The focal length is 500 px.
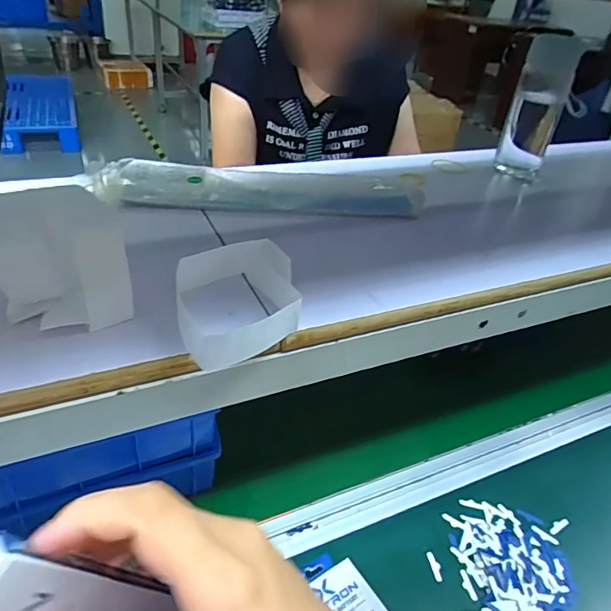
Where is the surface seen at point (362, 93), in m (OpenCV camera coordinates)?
(0.116, -0.428, 1.013)

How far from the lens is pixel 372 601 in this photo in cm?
42.2

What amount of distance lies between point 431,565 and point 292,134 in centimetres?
82.2

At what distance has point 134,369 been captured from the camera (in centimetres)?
31.2

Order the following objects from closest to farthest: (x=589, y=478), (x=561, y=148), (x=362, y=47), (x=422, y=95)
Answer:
(x=589, y=478)
(x=362, y=47)
(x=561, y=148)
(x=422, y=95)

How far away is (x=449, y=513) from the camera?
20.02 inches

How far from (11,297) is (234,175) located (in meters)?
0.263

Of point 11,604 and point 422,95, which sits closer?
point 11,604

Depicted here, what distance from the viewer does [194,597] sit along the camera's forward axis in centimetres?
16.2

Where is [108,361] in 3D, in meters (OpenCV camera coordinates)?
(-0.129, 0.036, 0.327)

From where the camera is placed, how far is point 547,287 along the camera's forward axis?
44.9 centimetres

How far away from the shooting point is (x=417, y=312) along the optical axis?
0.399 meters

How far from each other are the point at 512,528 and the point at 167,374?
0.388 metres

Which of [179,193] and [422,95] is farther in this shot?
[422,95]

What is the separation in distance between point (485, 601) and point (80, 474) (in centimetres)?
36.9

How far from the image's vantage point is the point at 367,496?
0.519 metres

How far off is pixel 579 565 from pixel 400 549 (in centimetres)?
16.9

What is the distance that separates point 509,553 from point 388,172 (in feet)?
1.441

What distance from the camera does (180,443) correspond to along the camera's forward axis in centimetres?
44.9

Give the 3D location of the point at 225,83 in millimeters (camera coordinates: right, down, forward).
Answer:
(-157, -435, 983)

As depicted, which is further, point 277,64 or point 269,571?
point 277,64

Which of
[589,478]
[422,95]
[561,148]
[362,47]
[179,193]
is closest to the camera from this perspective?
[179,193]

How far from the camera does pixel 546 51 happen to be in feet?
1.952
